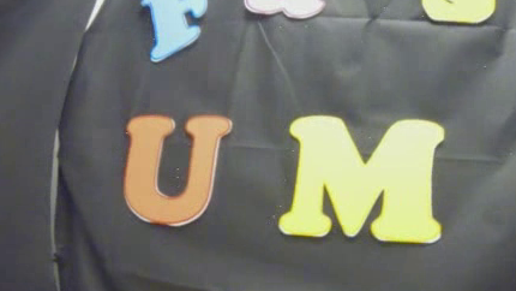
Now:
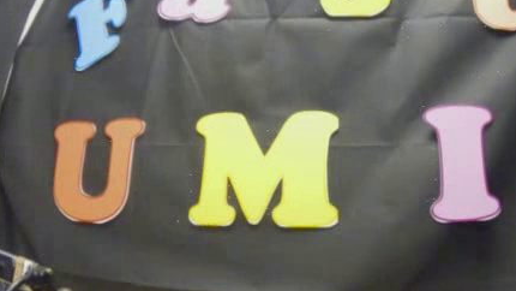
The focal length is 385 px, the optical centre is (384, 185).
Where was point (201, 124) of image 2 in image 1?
[294, 127]
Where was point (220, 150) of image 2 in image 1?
[315, 156]
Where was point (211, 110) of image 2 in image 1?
[306, 112]
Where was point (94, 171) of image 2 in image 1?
[172, 170]
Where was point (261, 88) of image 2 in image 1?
[360, 92]
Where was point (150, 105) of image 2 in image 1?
[237, 103]
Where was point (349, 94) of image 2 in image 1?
[454, 104]
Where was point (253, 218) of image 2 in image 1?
[351, 229]
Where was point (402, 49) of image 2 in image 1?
[507, 60]
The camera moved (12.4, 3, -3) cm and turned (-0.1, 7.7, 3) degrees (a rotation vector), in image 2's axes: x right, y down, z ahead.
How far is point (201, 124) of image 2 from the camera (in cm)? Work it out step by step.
Match in image 1: (294, 127)
Lens distortion: too large to triangulate
Depth by eye ≈ 87.5 cm
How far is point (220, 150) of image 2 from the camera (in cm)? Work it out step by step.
Match in image 1: (315, 156)
Lens distortion: too large to triangulate
Depth by eye ≈ 87.5 cm
